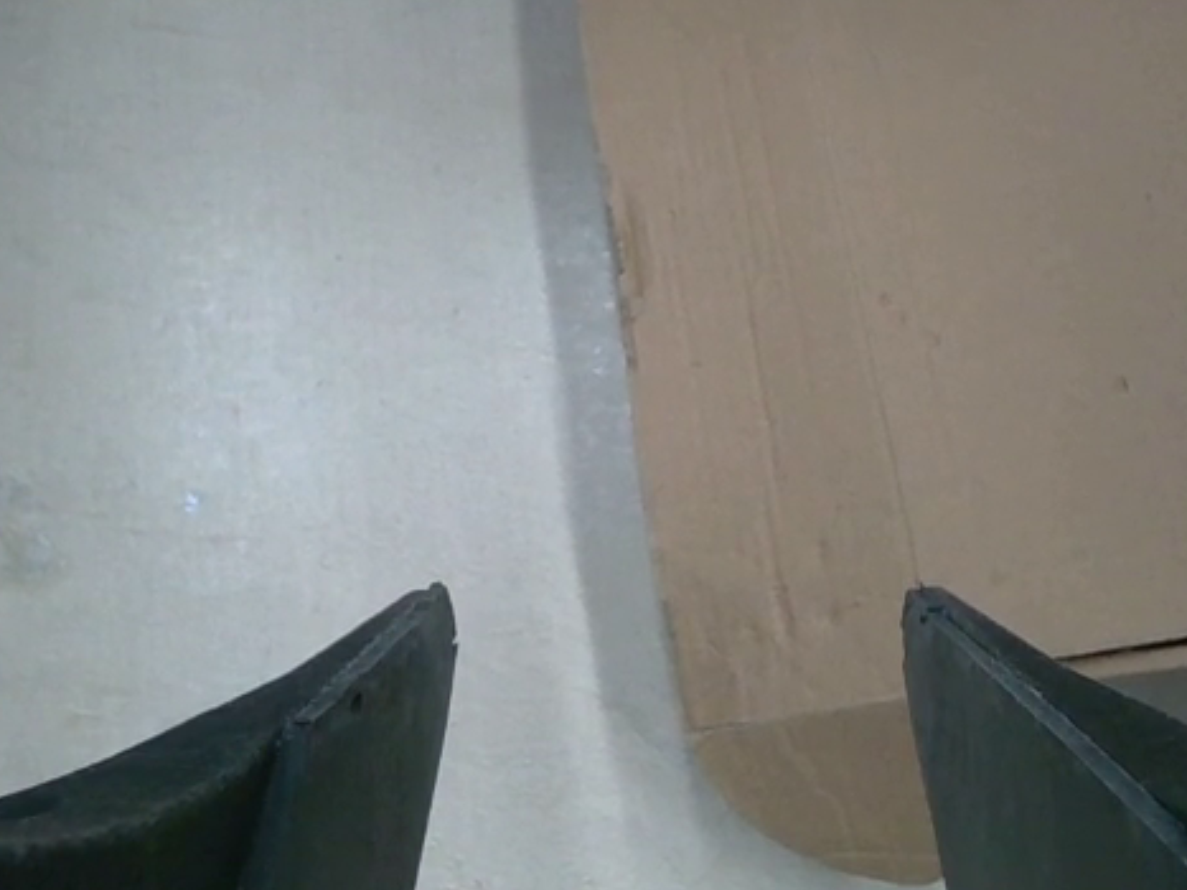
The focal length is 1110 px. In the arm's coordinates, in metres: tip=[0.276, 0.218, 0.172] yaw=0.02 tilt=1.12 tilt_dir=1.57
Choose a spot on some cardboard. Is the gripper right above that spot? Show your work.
Cardboard: pixel (1112, 336)
Spot straight below the gripper: (670, 646)
Offset right in the picture ≈ 0.106 m
Offset up in the picture ≈ 0.072 m
Picture right, in the arm's axes = (cos(yaw), sin(yaw)) = (cos(0.02), sin(0.02)) = (1.000, 0.020)
Picture up, in the arm's axes = (-sin(yaw), cos(yaw)) = (-0.020, 1.000)
Move = offset right × picture right + offset up × picture up = 0.106 × (1.000, 0.020) + 0.072 × (-0.020, 1.000) = (0.105, 0.074) m
Target = tip + move = (0.276, 0.218) + (0.105, 0.074) = (0.381, 0.292) m
Length of the move = √(0.105² + 0.074²) = 0.128 m
Lined up (within 0.02 m)? 0.128 ≥ 0.02, so no
